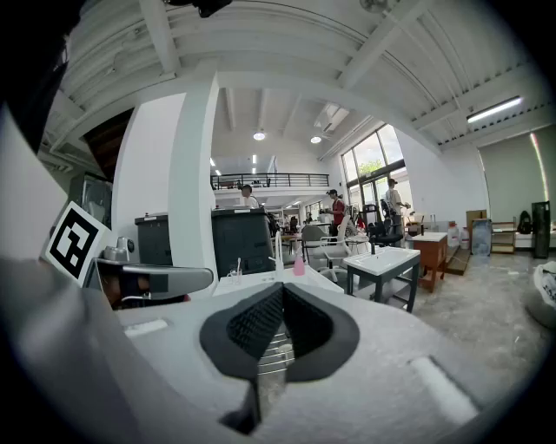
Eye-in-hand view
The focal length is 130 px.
the spot at (x=396, y=238)/the spot at (x=303, y=192) farther from lens: spot at (x=303, y=192)
the spot at (x=330, y=249) range from camera (cm): 169
front-most of the spot at (x=387, y=166), the spot at (x=309, y=115): spot at (x=387, y=166)
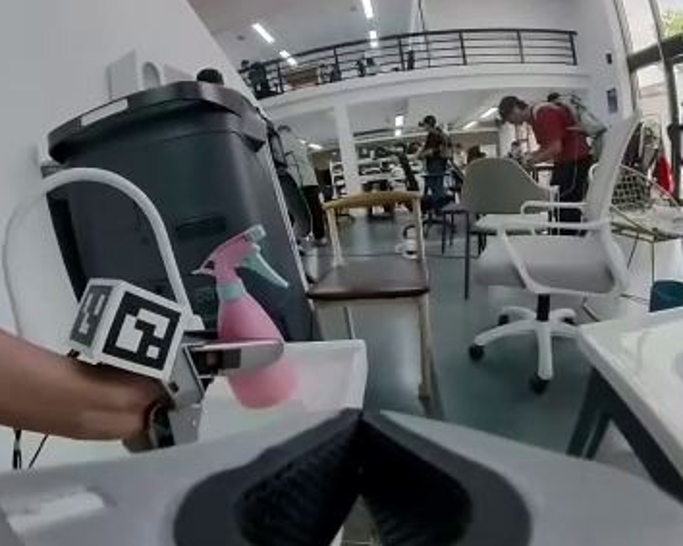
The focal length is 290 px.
the spot at (x=620, y=332)/the spot at (x=415, y=26) farther from lens: spot at (x=415, y=26)
the spot at (x=556, y=85) range from camera (cm): 425
front-most of the spot at (x=408, y=14), the spot at (x=132, y=109): spot at (x=132, y=109)
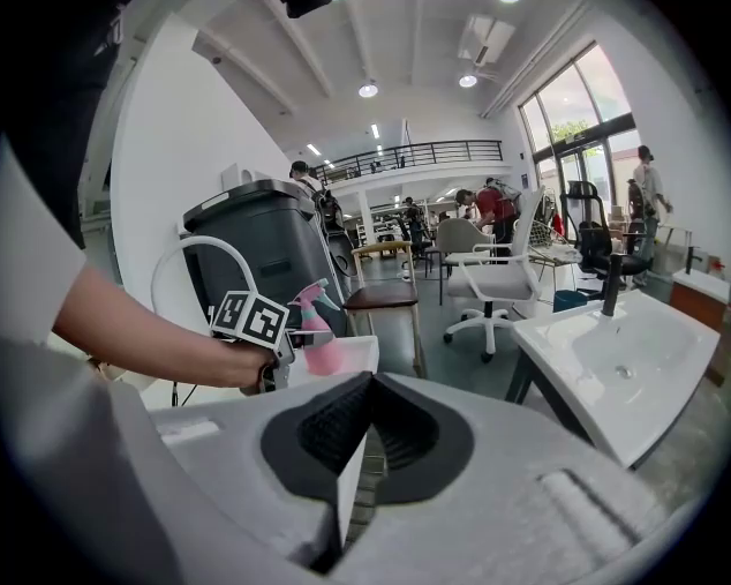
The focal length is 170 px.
the spot at (x=453, y=312)/the spot at (x=245, y=359) farther from lens: spot at (x=453, y=312)
the spot at (x=492, y=380) range from camera (cm): 71
front-most of the spot at (x=464, y=352), the spot at (x=376, y=181): spot at (x=464, y=352)
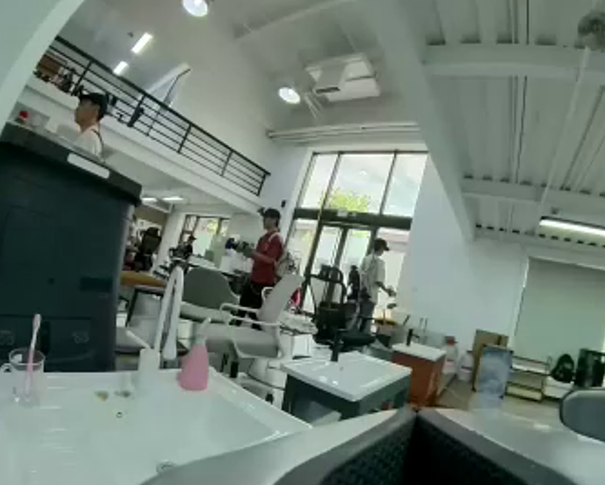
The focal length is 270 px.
the spot at (x=389, y=224)/the spot at (x=522, y=180) farther from lens: spot at (x=389, y=224)
the spot at (x=251, y=189) range from camera (cm): 772
front-most of the spot at (x=584, y=324), the spot at (x=186, y=200): spot at (x=584, y=324)
